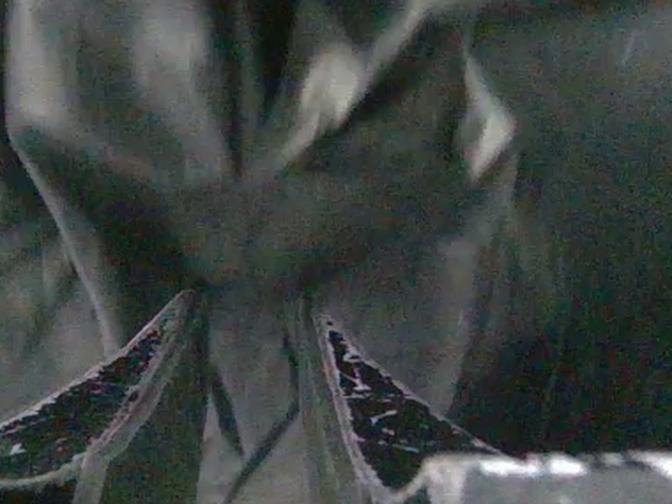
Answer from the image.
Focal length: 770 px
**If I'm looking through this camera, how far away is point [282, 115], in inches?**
6.4 inches

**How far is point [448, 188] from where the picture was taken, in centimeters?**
17.3 centimeters

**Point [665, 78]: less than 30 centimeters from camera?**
Yes

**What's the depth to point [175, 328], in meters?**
0.119 meters

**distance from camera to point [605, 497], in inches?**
1.3 inches

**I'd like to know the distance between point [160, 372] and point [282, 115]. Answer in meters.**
0.078 meters

